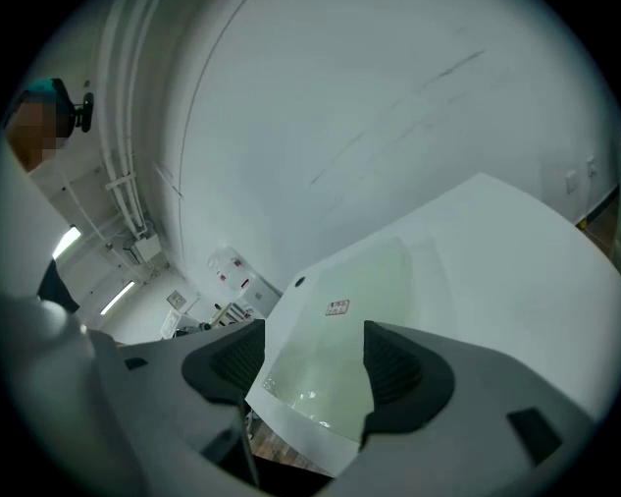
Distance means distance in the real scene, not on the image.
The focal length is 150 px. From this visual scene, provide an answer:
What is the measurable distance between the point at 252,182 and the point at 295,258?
0.60m

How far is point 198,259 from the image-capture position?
2138mm

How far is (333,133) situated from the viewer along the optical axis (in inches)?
20.49

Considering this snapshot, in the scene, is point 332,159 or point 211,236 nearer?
point 332,159

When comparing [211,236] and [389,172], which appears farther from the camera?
[211,236]

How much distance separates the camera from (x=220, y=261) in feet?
4.33

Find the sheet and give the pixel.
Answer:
(349, 320)

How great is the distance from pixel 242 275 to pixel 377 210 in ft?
4.41

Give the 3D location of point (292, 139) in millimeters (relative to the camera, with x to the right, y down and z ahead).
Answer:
(-83, -507, 598)

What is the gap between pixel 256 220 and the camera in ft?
3.34

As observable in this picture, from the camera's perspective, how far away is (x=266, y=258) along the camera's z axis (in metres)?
1.26

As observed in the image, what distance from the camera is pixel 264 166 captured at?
74.0 cm

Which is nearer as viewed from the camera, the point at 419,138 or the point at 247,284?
the point at 419,138

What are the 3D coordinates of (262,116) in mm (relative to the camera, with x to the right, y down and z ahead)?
(-239, -651, 567)

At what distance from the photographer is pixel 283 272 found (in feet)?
4.17

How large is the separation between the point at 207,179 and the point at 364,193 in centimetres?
115.9

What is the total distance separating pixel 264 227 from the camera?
1027mm

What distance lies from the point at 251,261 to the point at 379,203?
122.1 cm
